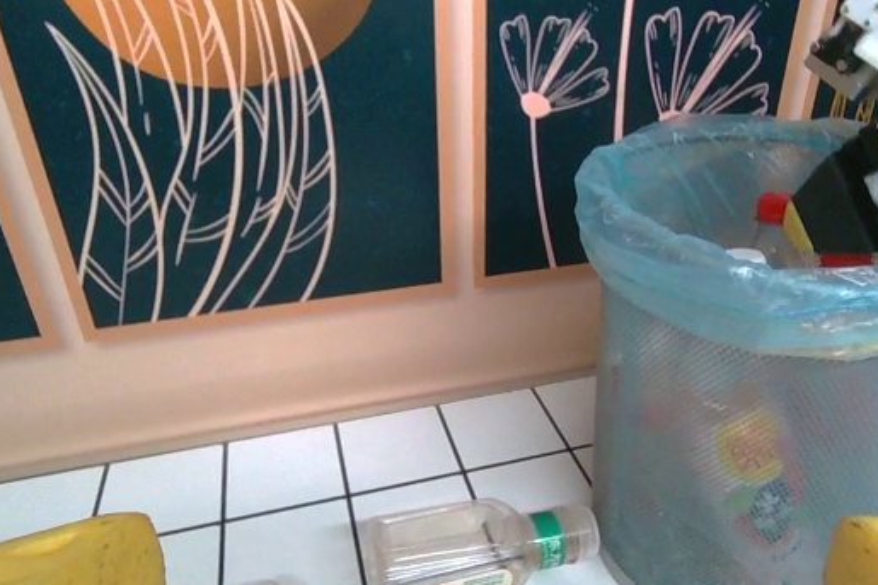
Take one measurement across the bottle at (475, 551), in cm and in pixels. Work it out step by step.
Physical size ≈ 16.4 cm
Opposite edges: (367, 573), (596, 527)
Size in the image = √((596 - 367)² + (573 - 527)²) = 234 px
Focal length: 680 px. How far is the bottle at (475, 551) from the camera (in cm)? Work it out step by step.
Depth = focal length × physical size / size in the image = 680 × 16.4 / 234 = 47.7 cm
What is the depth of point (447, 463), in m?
0.596
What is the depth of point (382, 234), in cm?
61.4
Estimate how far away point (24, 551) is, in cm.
7.9
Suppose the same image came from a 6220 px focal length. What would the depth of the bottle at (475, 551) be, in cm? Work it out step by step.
Depth = focal length × physical size / size in the image = 6220 × 16.4 / 234 = 435.9 cm
